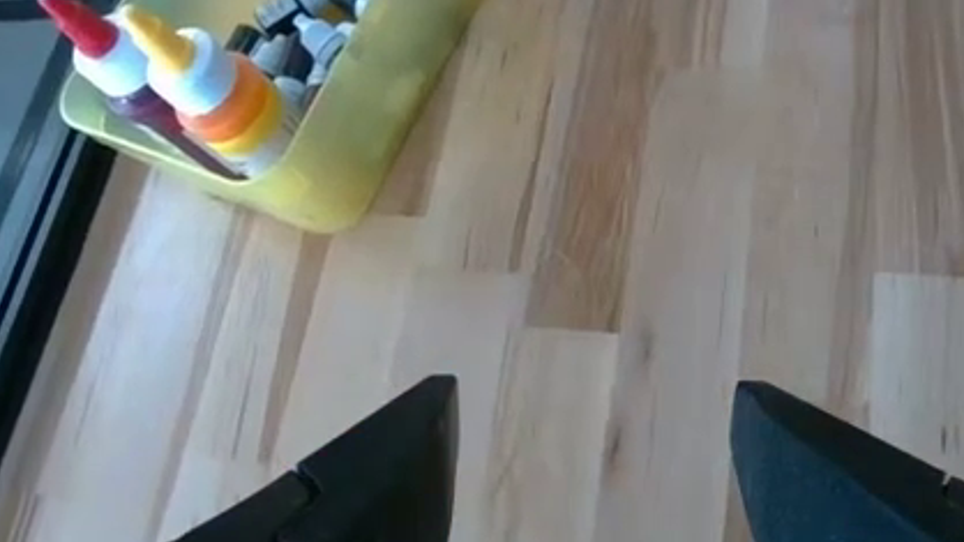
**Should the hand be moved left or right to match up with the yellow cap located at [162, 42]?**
Hmm, left.

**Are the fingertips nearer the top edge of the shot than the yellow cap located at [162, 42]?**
No.

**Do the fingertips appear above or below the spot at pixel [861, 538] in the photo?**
The fingertips appear above the spot at pixel [861, 538] in the photo.

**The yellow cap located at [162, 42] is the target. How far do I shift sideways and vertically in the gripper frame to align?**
The gripper should go 13.6 centimeters left and 4.8 centimeters up.

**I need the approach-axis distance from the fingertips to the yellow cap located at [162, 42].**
16.3 centimeters from the fingertips.

